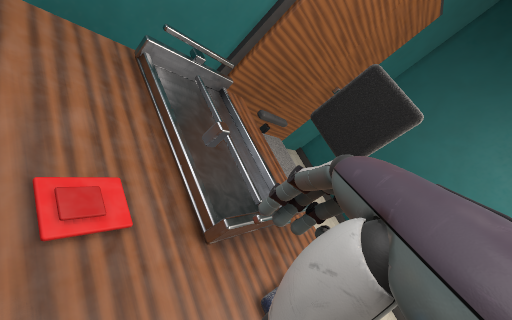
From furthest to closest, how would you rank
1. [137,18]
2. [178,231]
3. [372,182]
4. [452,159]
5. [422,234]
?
[452,159]
[137,18]
[178,231]
[372,182]
[422,234]

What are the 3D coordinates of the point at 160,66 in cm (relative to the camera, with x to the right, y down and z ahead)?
(-33.2, -32.5, 87.1)

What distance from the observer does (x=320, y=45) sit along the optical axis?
1.886m

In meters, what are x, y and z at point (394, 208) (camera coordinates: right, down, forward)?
(0.042, 0.015, 0.075)

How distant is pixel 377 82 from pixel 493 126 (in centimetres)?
209.9

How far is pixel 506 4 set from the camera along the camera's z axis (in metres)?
2.671

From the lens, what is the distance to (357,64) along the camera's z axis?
2.365 meters

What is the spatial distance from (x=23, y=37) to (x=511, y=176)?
3.753 m

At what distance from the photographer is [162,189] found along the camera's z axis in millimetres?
596

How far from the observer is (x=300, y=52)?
185.2 centimetres

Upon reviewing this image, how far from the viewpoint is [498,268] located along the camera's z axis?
49mm

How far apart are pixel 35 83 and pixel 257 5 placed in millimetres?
1275

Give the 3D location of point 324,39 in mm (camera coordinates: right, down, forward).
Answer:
(505, -889, 1848)

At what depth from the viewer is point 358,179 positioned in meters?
0.098

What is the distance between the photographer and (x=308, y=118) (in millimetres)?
2912

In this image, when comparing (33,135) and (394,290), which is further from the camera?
(33,135)

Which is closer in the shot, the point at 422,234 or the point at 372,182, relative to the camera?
the point at 422,234

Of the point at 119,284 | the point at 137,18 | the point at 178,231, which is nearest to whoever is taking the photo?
the point at 119,284

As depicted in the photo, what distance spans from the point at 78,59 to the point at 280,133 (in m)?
2.397

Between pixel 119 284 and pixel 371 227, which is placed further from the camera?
pixel 119 284

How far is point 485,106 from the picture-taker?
8.908 feet

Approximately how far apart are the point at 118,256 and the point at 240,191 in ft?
1.359
